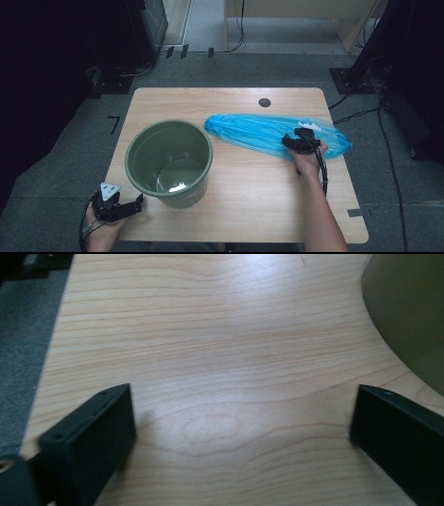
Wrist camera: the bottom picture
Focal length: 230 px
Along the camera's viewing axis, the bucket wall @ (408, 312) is 10.2 centimeters out.
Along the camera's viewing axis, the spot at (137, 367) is 11.2 centimeters out.
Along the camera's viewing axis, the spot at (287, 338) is 12.0 centimeters out.
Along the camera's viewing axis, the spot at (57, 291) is 102.0 centimeters out.
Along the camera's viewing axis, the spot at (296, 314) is 12.7 centimeters out.
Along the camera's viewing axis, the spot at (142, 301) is 13.1 centimeters out.
